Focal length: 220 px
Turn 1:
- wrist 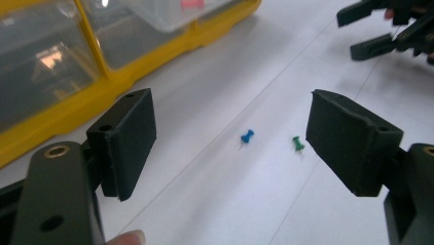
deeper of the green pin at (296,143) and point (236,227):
green pin at (296,143)
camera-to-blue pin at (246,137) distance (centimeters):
22.3
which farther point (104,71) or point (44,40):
point (104,71)
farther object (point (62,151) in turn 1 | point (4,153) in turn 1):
point (4,153) in turn 1
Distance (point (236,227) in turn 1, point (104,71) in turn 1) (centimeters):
18.0
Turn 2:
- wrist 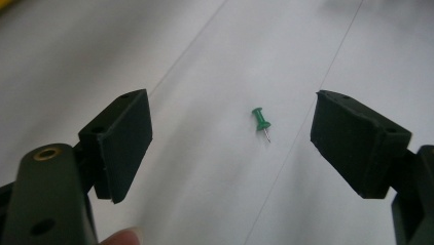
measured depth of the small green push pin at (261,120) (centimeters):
13.8
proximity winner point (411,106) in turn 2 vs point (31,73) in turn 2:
point (31,73) in turn 2
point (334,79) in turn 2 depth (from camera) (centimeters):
16.1
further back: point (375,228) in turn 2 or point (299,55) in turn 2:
point (299,55) in turn 2
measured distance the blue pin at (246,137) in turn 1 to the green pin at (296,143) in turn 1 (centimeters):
5.2
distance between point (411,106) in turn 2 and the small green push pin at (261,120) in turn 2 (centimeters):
11.6
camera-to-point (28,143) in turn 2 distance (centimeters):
12.3
